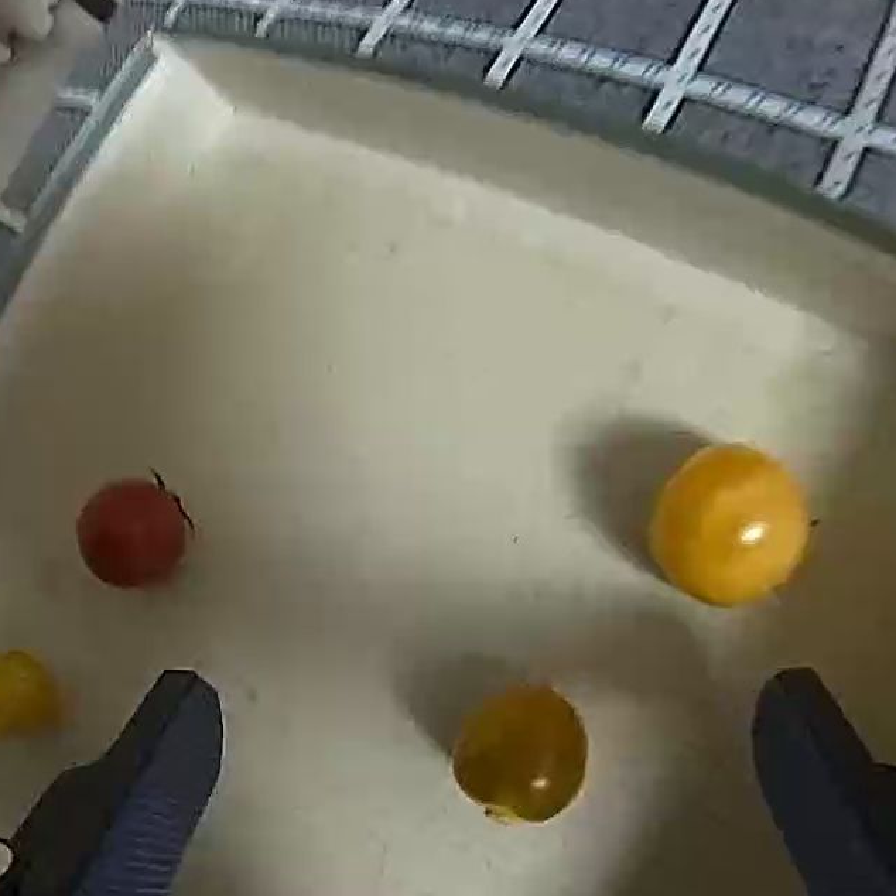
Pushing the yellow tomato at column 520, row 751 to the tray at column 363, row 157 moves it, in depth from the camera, farther
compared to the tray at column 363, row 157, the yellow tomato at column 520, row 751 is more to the right in this shot.
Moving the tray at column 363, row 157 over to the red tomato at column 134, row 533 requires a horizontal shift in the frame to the left.
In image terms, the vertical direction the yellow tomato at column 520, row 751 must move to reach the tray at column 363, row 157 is up.
